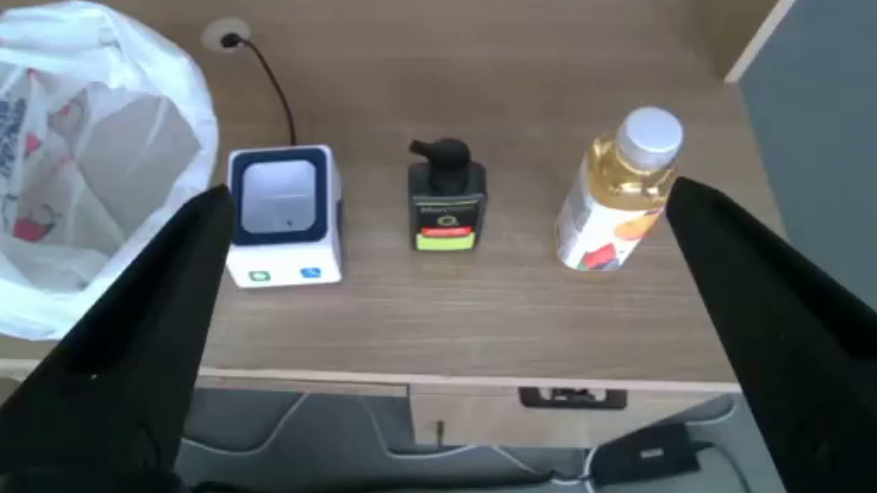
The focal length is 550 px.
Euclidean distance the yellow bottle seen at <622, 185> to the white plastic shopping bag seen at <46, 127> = 57 cm
